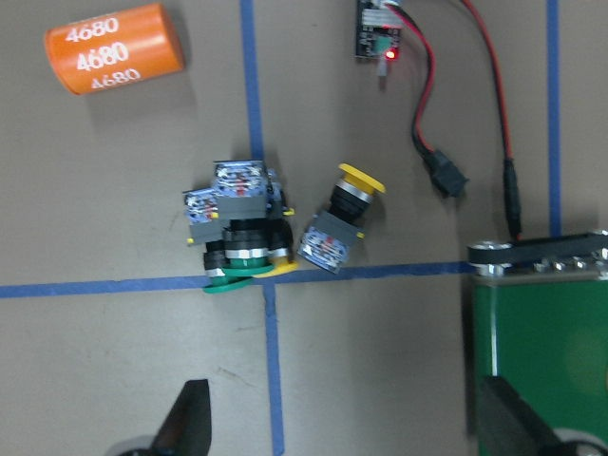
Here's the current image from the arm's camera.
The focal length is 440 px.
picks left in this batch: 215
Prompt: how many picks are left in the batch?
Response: 215 picks

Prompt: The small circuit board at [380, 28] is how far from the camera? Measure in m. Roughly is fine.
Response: 0.34

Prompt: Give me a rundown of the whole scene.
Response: A grey surface marked with blue lines holds an orange cylinder labelled 4680, a cluster of push-button switch parts with green and yellow caps, and a small board with a lit red light and wires. A green panel with a dark and metallic edge sits at the right. Dark gripper tips show at the bottom corners.

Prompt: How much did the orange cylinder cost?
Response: I can't tell its price from the photo.

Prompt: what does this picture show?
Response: It shows a top-down view of electrical parts, including button switches, an orange cylinder and some wiring, on a grey surface with blue lines.

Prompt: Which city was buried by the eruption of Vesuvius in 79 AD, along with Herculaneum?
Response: Pompeii was buried by that eruption.

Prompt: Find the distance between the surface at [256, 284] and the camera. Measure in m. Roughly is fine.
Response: 0.36

